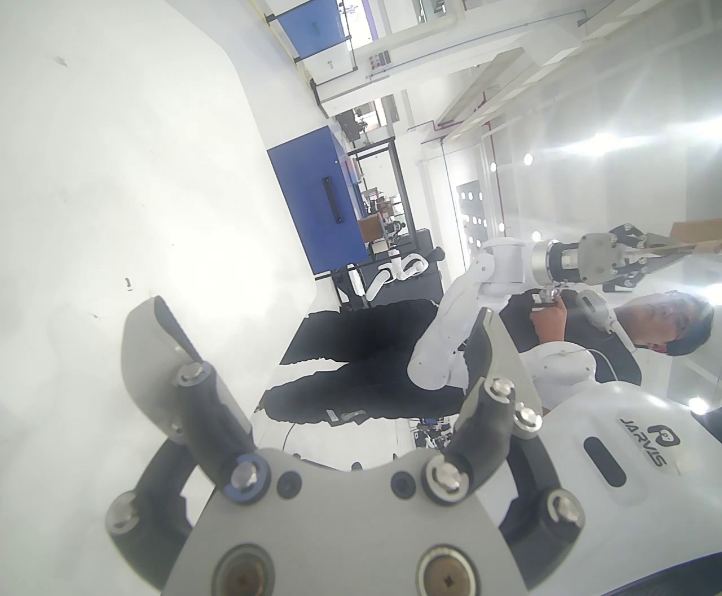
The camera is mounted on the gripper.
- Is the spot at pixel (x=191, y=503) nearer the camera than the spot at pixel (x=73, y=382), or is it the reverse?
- The spot at pixel (x=73, y=382).
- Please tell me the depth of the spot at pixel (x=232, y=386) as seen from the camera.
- 33.2 cm.
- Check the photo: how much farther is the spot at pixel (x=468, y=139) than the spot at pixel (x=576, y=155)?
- 208.8 cm.
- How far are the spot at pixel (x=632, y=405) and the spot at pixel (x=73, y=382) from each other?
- 63.0 cm.
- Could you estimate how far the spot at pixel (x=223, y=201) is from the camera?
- 41.9 cm.
